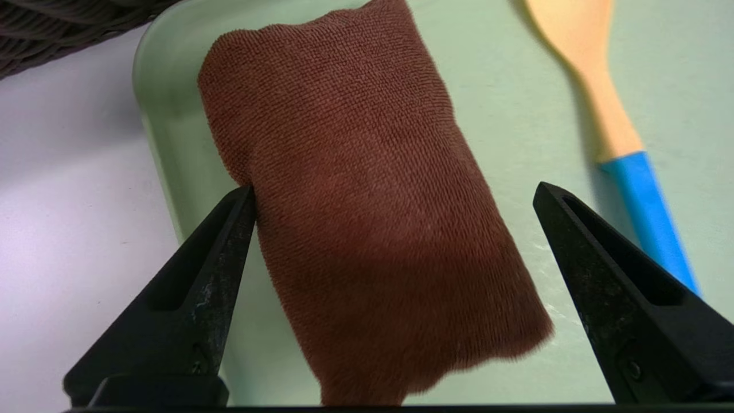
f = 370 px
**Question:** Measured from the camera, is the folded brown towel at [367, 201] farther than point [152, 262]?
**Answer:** No.

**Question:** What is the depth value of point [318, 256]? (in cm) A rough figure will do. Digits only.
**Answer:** 11

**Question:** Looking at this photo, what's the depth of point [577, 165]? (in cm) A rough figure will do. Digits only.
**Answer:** 17

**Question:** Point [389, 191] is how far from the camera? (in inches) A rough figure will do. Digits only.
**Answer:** 4

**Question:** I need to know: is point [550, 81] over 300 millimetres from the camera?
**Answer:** No.

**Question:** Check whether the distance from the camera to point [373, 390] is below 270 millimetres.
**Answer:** Yes.

